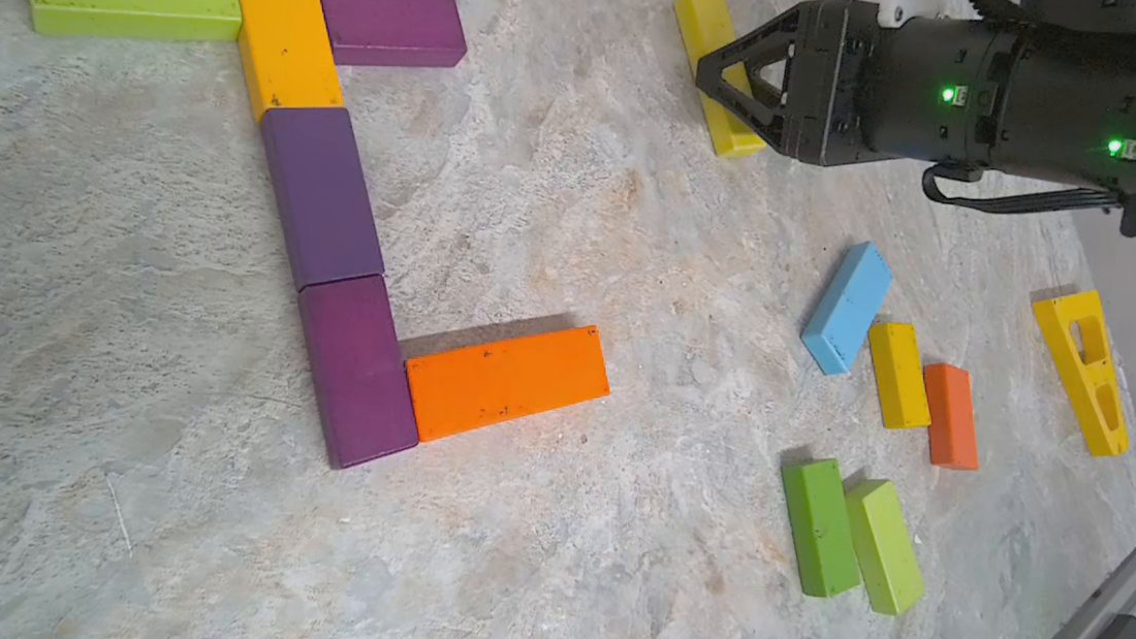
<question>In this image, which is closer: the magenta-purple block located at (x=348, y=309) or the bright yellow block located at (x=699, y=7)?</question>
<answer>The magenta-purple block, by the look of it.</answer>
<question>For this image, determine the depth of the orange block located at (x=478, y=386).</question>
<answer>Looks like 25.5 cm.</answer>
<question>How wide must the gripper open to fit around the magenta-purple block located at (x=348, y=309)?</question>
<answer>That'd be about 2.9 cm.</answer>
